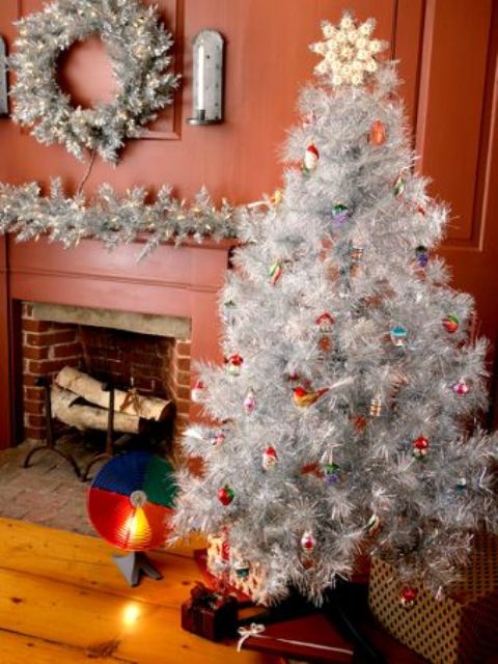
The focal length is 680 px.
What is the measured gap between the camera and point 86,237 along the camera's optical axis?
9.21 ft

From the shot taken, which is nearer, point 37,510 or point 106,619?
point 106,619

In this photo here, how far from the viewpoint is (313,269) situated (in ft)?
6.09

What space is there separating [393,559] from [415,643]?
0.25 metres

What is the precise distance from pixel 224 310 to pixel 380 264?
51cm

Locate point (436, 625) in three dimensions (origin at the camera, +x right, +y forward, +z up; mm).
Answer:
(510, 1866, -799)

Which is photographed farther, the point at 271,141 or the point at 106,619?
the point at 271,141

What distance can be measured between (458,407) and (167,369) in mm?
1600

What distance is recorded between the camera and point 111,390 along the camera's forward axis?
298 centimetres

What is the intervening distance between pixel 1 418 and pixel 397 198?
2209 millimetres

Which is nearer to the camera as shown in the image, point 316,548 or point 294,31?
point 316,548

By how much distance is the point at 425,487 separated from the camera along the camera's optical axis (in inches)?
76.5

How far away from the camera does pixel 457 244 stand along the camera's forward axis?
8.66 ft

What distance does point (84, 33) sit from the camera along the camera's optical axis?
263 cm

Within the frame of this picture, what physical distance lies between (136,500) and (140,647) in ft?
1.49

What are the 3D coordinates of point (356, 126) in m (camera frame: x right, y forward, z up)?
(0.28, 1.81, 0.55)

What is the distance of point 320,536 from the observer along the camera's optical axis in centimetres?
187

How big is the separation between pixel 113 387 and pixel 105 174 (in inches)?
36.8

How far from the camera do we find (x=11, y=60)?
2729 mm

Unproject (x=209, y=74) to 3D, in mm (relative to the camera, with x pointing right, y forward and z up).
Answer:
(-149, 2557, 963)

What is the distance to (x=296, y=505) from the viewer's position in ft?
6.09
